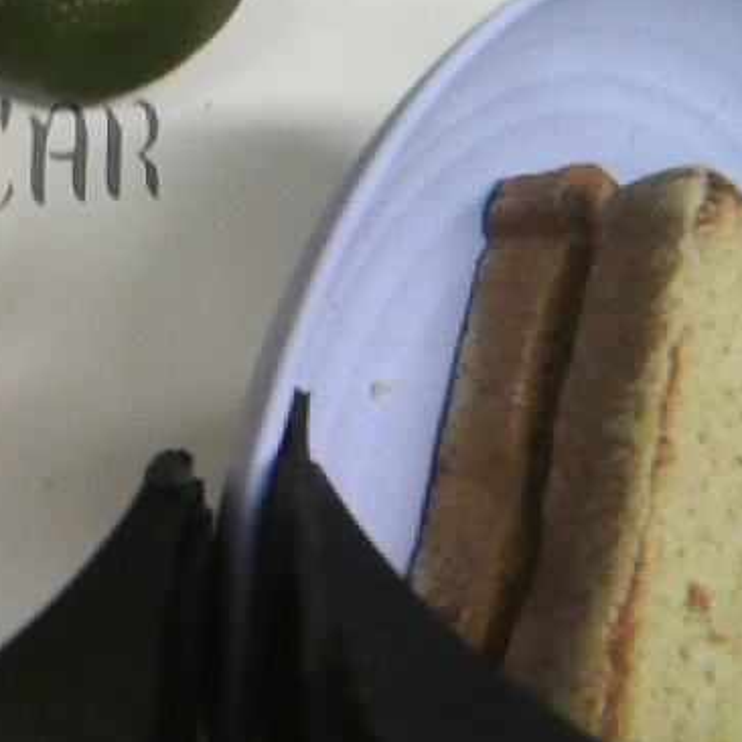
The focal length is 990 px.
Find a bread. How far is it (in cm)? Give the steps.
Pixel: (491, 459)
Edges: (451, 392), (550, 414)
Apparent span = sqrt((550 - 451)^2 + (414 - 392)^2) = 101 px
Actual span: about 1.9 cm
Depth = focal length * actual span / apparent span = 990 * 1.9 / 101 = 18.6 cm
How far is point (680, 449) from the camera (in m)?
0.16
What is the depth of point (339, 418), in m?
0.18
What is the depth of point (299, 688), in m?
0.08
